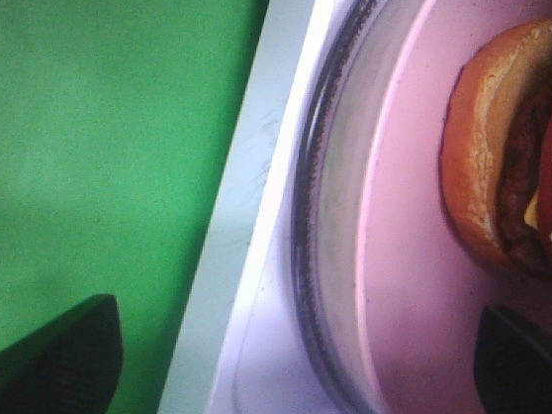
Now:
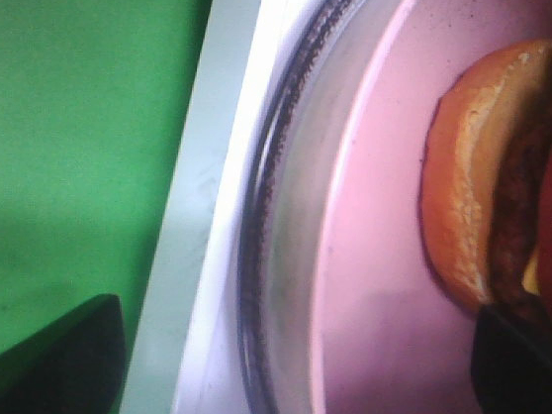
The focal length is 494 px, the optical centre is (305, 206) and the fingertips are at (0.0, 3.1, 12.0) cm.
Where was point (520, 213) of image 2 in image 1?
[525, 161]
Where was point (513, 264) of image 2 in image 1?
[517, 204]
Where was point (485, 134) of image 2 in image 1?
[500, 94]
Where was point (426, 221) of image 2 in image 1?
[445, 171]
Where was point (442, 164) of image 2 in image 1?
[462, 120]
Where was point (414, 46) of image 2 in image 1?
[444, 19]
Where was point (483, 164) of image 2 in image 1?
[496, 120]
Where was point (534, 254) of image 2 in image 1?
[535, 193]
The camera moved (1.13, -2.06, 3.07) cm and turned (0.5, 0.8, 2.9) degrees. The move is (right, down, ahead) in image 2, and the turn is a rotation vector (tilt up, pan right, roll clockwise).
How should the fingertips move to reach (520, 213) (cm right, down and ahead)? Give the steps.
Match in image 1: (525, 161)
Lens distortion: small
With the camera's turn undone = (525, 161) rotated by (-0.5, -0.8, -2.9) degrees = (514, 155)
Disparity in y = 155 - 213 = -58 px
Pixels from centre = 155 - 206 = -51 px
Depth = (focal length * move down - pixels from centre * move ahead) / disparity = (494 * (-2.06) - (-51) * 3.07) / (-58) = (-1017.64 - (-156.57)) / (-58) = -861.07 / (-58) = 14.8 cm
Right of the camera = (x - centre x) * depth / focal length = (520 - 305) * 14.8 / 494 = 6.4 cm
Down from the camera = (y - centre y) * depth / focal length = (213 - 206) * 14.8 / 494 = 0.2 cm
Offset = (right, down, depth) - fingertips = (6.4, 0.2, 14.8) - (0.0, 3.1, 12.0) = (6.4, -2.9, 2.8) cm
Would closing now pinch that exact spot? no
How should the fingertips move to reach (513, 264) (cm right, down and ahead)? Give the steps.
Match in image 1: (517, 204)
Lens distortion: small
With the camera's turn undone = (517, 204) rotated by (-0.5, -0.8, -2.9) degrees = (509, 198)
Disparity in y = 198 - 264 = -66 px
Pixels from centre = 198 - 206 = -8 px
Depth = (focal length * move down - pixels from centre * move ahead) / disparity = (494 * (-2.06) - (-8) * 3.07) / (-66) = (-1017.64 - (-24.56)) / (-66) = -993.08 / (-66) = 15.0 cm
Right of the camera = (x - centre x) * depth / focal length = (513 - 305) * 15.0 / 494 = 6.3 cm
Down from the camera = (y - centre y) * depth / focal length = (264 - 206) * 15.0 / 494 = 1.8 cm
Offset = (right, down, depth) - fingertips = (6.3, 1.8, 15.0) - (0.0, 3.1, 12.0) = (6.3, -1.3, 3.0) cm
Would closing now pinch that exact spot? no
